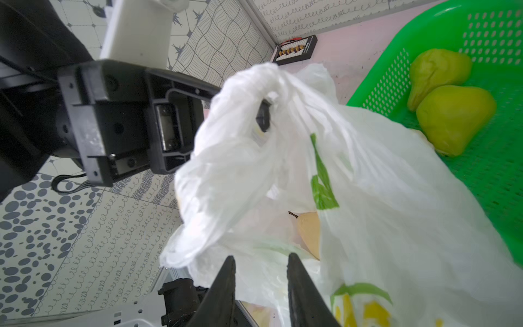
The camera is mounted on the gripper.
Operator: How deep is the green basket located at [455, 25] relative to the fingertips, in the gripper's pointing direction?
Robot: 261 mm
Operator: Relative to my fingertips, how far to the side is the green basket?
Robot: right 285 mm
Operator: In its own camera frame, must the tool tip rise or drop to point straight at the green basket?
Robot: up
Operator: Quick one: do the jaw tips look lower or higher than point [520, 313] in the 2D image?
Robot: higher
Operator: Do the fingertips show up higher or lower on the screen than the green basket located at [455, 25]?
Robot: lower
